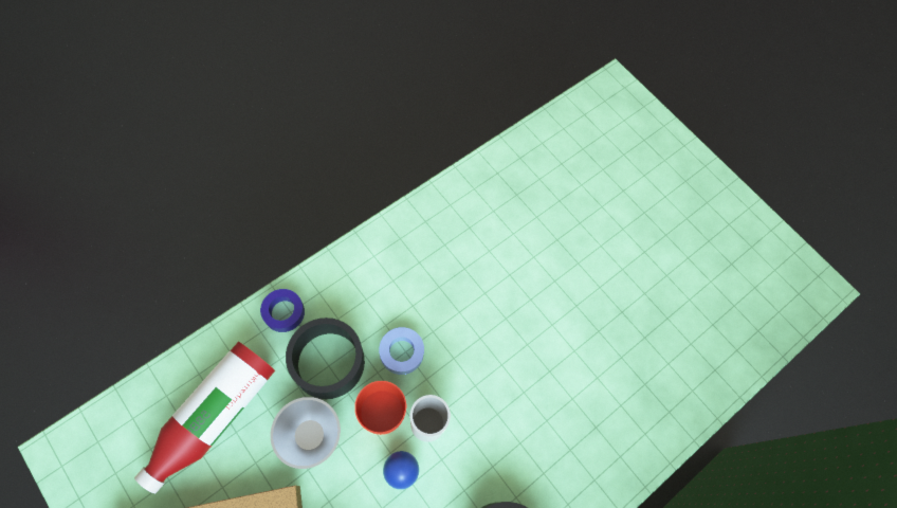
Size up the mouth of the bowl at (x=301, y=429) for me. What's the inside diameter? 7.5 cm
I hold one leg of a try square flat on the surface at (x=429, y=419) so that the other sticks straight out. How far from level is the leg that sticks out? 90 deg
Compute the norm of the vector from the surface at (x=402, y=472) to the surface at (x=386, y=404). 9.3 cm
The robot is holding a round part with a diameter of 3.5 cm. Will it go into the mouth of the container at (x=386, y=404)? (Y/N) Y
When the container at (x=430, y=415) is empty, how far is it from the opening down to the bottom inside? 7.4 cm
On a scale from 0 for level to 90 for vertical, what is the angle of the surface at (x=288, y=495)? 0 deg
